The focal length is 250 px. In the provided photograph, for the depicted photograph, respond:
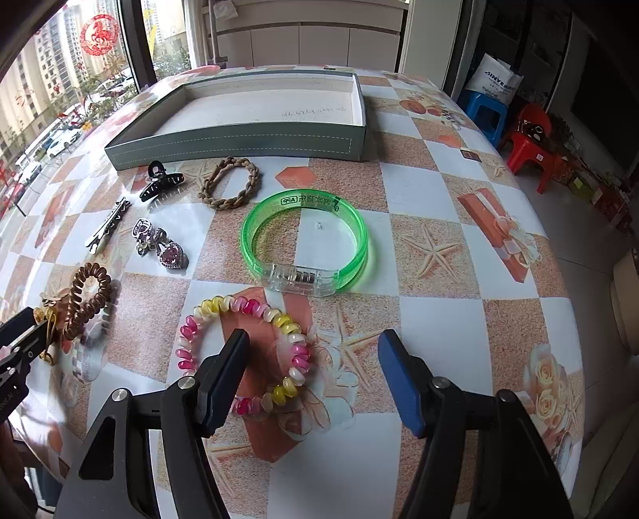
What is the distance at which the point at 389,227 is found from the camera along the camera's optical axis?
0.540ft

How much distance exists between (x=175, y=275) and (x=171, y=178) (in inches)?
3.81

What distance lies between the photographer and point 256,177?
18.3 centimetres

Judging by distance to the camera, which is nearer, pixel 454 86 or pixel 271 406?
pixel 271 406

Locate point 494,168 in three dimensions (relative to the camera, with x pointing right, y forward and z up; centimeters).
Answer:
(21.3, 21.2, 12.3)

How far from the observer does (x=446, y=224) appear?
168 mm

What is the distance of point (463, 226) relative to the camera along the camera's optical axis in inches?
6.58

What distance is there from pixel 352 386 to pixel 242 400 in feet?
0.179

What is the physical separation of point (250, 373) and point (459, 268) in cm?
14.7

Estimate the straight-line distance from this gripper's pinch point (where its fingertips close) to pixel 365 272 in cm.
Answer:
5.1

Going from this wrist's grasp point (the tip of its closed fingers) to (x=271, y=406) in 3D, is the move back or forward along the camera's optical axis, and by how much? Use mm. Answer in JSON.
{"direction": "back", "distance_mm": 27}

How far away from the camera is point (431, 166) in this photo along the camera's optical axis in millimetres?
206

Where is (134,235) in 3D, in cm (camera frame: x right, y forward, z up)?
(-13.8, 15.2, 2.9)

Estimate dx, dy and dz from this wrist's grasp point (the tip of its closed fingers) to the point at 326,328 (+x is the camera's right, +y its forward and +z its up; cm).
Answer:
(0.6, -0.1, 0.7)

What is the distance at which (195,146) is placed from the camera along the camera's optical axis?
0.632 ft

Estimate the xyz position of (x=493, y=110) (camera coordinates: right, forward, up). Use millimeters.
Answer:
(1154, 979, 1038)

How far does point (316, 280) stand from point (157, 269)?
110 mm

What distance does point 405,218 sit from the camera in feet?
0.556

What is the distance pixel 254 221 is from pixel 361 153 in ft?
0.377

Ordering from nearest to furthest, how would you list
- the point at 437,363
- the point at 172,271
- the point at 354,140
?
the point at 437,363 < the point at 172,271 < the point at 354,140

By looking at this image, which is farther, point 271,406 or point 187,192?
point 187,192

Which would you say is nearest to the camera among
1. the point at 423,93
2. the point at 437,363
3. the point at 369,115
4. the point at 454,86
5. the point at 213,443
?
the point at 213,443

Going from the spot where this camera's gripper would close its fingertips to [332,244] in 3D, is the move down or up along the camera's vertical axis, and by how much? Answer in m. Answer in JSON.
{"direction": "up", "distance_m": 0.054}

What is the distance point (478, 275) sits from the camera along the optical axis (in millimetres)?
145

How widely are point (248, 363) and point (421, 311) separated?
0.332 feet

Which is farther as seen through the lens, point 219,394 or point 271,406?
point 271,406

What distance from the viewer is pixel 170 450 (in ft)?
0.144
